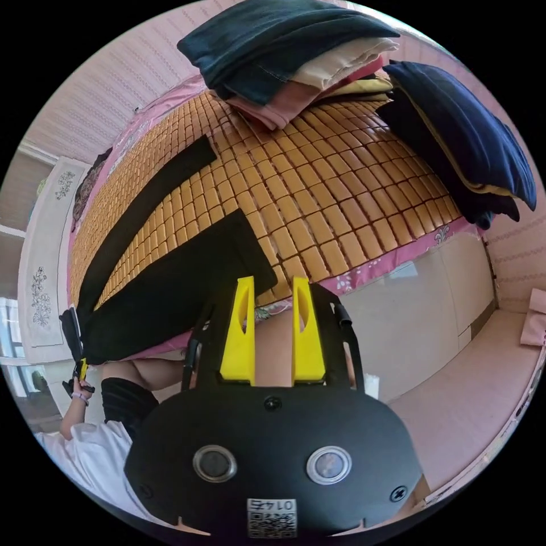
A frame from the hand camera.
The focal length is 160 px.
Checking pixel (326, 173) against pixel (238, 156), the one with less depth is pixel (326, 173).
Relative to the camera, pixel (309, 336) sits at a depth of 7.2 centimeters.
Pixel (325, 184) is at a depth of 17.3 centimeters.
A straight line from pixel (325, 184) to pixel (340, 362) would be 19.4 centimeters long.
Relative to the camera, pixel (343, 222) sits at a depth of 16.4 centimeters.
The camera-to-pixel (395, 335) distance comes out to 52.8 centimeters.
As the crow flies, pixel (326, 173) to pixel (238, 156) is 14.1 centimeters.
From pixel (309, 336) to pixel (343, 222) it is 14.3 centimeters.
